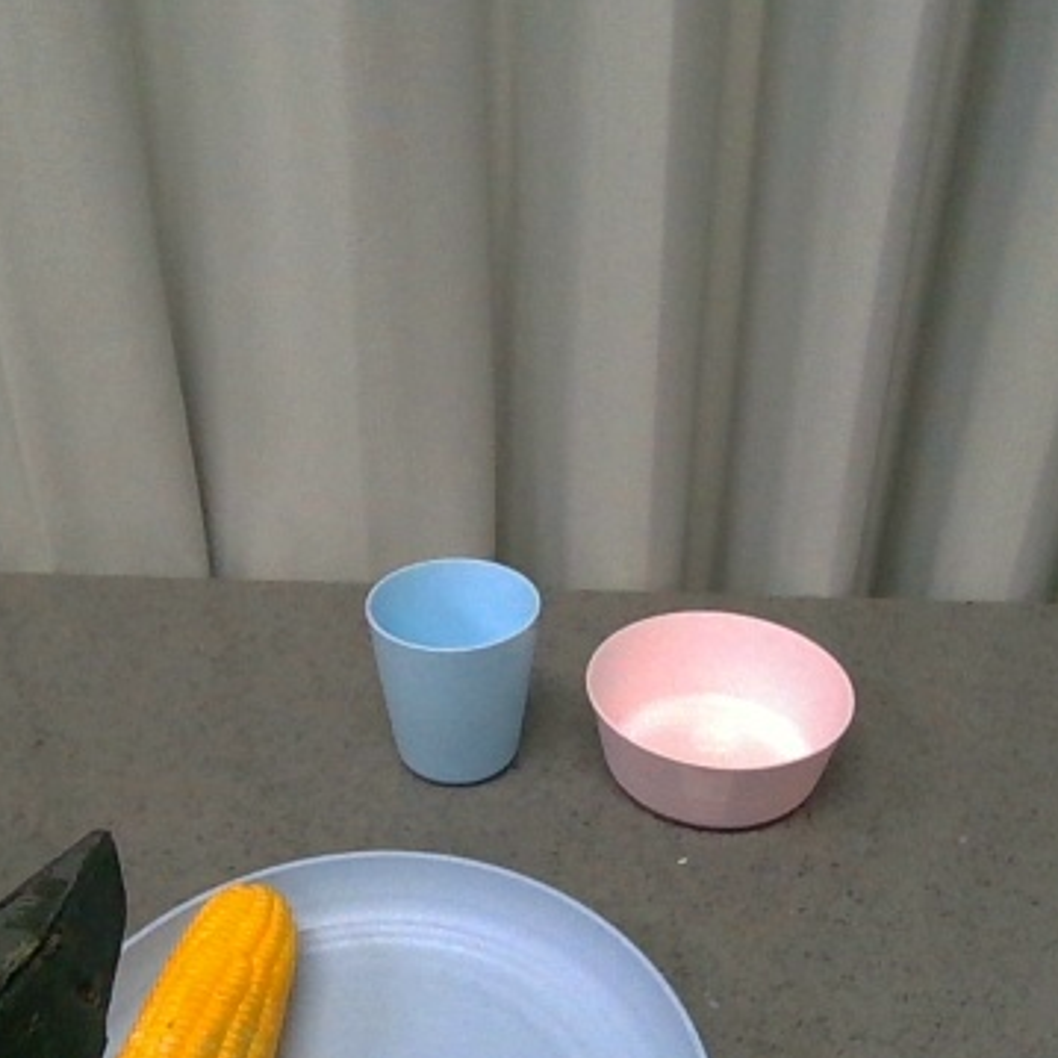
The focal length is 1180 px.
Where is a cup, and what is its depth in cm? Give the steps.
Position in the image: (449, 620)
Edge pixels: (453, 558), (453, 782)
Apparent span = 782 - 558 = 224 px
Real span ≈ 10.5 cm
Depth = focal length * real span / apparent span = 1180 * 10.5 / 224 = 55.3 cm
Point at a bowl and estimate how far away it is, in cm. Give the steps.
Position in the image: (726, 708)
Edge pixels: (599, 719), (850, 719)
Apparent span = 850 - 599 = 251 px
Real span ≈ 11.3 cm
Depth = focal length * real span / apparent span = 1180 * 11.3 / 251 = 53.1 cm
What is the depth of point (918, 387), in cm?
65.7
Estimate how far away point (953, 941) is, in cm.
45.5
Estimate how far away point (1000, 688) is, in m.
0.605
